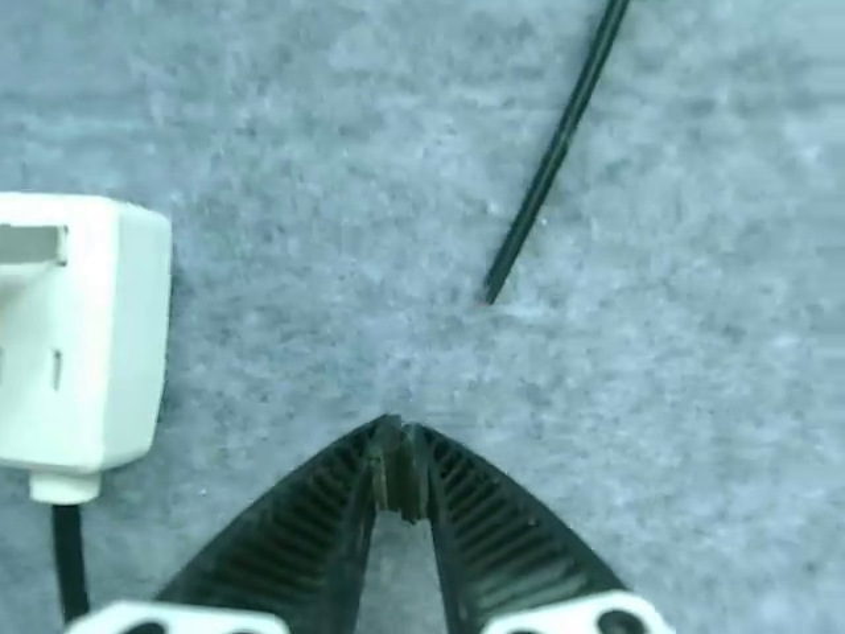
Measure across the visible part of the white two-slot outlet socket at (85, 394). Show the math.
Actual span ≈ 8.3 cm
Edge pixels: (85, 196), (85, 501)
Span in the image = 501 - 196 = 305 px
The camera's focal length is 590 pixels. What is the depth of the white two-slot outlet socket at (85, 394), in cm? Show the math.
Distance = focal length × actual span / span in the image = 590 × 8.3 / 305 = 16.1 cm
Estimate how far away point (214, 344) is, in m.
0.177
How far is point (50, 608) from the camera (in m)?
0.184
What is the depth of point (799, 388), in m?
0.161
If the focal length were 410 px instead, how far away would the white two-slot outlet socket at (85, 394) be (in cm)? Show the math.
Distance = focal length × actual span / span in the image = 410 × 8.3 / 305 = 11.2 cm
